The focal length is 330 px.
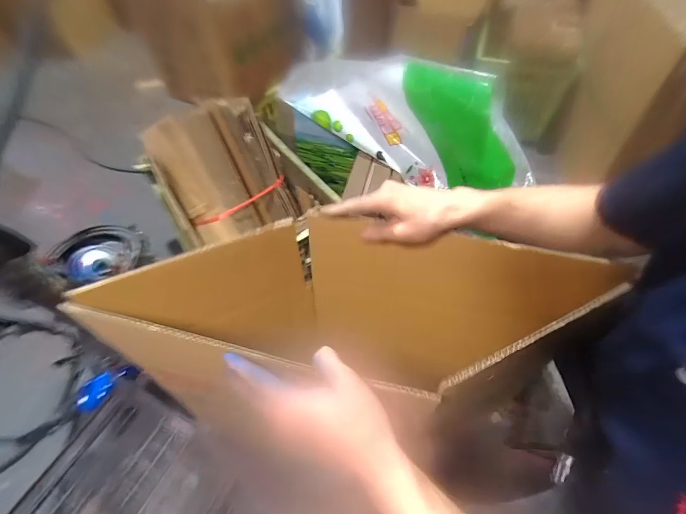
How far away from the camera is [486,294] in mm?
482

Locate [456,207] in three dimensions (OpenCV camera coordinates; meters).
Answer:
(0.132, -0.057, 0.377)

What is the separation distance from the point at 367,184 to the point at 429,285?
1.012ft

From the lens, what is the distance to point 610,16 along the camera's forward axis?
86.6 centimetres

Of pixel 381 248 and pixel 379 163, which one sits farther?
pixel 379 163

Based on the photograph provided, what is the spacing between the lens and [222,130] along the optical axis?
2.537 feet

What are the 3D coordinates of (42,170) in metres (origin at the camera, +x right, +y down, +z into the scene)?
(-1.051, -0.305, 1.152)

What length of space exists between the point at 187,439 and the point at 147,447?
7.8cm

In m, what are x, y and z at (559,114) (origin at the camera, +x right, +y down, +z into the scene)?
(0.723, -0.474, 1.091)

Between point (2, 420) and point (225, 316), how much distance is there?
27.80 inches

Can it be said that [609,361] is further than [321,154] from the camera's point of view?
No

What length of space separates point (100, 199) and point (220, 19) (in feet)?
2.618

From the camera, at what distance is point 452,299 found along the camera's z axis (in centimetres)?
49.5

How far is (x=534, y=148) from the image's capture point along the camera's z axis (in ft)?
3.824

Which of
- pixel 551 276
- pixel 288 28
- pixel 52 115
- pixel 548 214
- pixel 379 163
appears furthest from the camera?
pixel 52 115

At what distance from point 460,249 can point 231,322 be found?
36.0cm

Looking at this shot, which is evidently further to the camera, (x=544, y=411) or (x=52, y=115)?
(x=52, y=115)

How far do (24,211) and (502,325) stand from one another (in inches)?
58.55

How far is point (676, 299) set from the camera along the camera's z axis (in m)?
0.227

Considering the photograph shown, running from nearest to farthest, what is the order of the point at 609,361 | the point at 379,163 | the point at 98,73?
the point at 609,361 → the point at 379,163 → the point at 98,73

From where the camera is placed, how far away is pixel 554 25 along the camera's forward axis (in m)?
0.942

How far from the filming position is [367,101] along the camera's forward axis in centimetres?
69.6

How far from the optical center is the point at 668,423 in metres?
0.200
